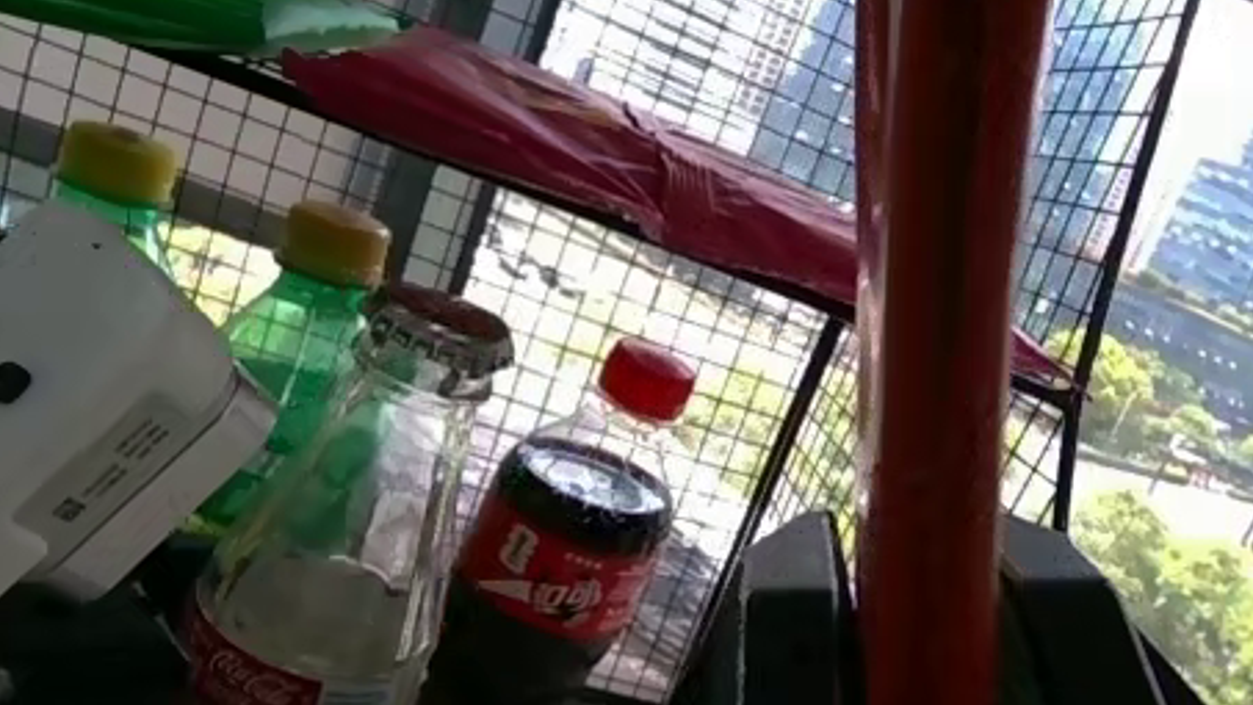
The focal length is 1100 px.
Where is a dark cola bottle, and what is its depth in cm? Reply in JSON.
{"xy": [571, 529], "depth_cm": 34.1}
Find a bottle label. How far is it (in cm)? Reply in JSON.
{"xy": [571, 590], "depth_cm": 34.5}
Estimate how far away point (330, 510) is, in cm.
22.4
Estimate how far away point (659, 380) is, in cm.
34.7
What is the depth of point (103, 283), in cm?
15.0
